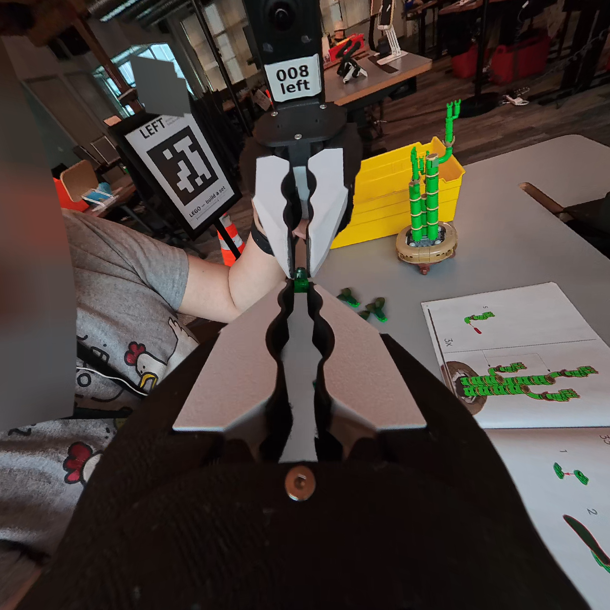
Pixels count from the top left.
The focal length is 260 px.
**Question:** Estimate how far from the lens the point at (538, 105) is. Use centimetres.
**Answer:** 222 centimetres

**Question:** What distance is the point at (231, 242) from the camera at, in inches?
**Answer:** 36 inches

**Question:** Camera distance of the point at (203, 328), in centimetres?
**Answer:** 72 centimetres

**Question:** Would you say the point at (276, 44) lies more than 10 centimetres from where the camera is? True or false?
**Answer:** true

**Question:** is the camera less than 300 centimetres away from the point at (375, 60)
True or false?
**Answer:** true

